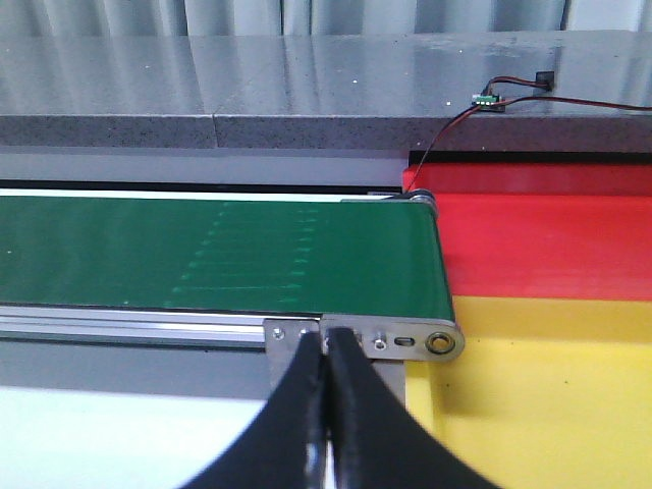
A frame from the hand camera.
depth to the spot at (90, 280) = 32.8 centimeters
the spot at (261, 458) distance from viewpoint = 6.7 centimeters
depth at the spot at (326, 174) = 60.2 centimeters
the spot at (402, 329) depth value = 28.3 centimeters
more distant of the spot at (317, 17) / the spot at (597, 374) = the spot at (317, 17)
